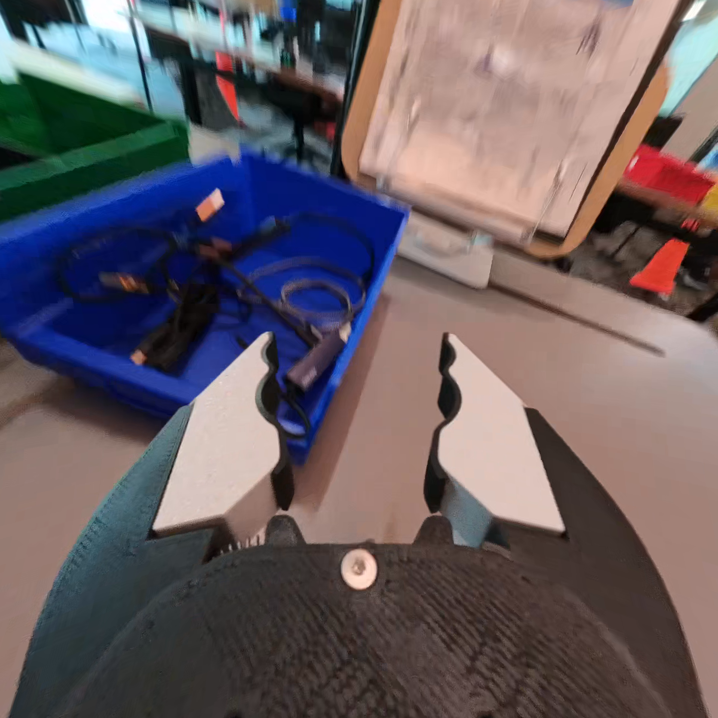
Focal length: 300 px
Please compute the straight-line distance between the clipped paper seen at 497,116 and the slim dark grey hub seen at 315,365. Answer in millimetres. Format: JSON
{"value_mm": 378}
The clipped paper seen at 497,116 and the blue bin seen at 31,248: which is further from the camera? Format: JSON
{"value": "clipped paper"}
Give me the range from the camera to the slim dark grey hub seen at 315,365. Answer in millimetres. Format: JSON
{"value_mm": 249}
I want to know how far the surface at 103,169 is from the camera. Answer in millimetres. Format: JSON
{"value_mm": 269}
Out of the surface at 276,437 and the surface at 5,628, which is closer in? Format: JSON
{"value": "surface at 276,437"}
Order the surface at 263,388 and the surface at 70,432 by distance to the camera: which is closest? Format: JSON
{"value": "surface at 263,388"}
